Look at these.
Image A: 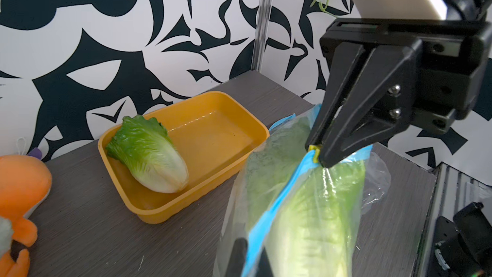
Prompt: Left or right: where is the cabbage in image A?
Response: left

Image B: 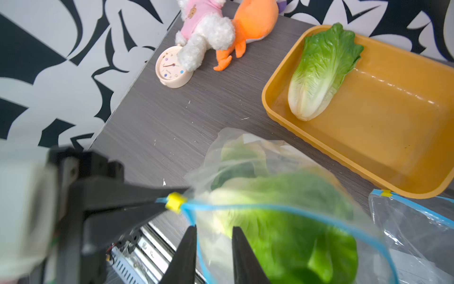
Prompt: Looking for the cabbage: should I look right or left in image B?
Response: right

